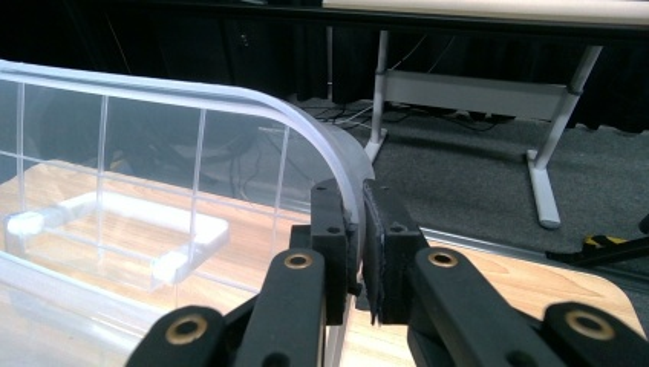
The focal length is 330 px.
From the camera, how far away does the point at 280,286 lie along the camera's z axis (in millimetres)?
62

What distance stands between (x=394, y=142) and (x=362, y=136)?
0.173 meters

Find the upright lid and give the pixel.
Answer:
(230,98)

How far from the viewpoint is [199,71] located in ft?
4.821

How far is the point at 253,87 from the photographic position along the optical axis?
5.397ft

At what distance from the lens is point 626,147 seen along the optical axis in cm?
165.7

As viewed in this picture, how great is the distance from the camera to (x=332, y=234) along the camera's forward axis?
0.250ft

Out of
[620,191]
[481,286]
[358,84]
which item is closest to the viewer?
[481,286]

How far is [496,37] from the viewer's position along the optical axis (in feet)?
2.663

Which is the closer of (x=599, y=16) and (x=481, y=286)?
(x=481, y=286)

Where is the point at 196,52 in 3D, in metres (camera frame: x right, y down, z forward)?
(-0.545, -0.560, 1.419)

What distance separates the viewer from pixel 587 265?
3.608 ft

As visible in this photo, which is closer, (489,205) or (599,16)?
(599,16)

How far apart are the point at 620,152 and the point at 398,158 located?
1.100 meters

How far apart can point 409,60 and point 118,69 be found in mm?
1270

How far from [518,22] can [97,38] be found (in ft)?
4.332

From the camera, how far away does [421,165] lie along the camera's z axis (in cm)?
159.6

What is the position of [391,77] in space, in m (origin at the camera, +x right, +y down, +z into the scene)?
(0.306, -0.484, 1.514)
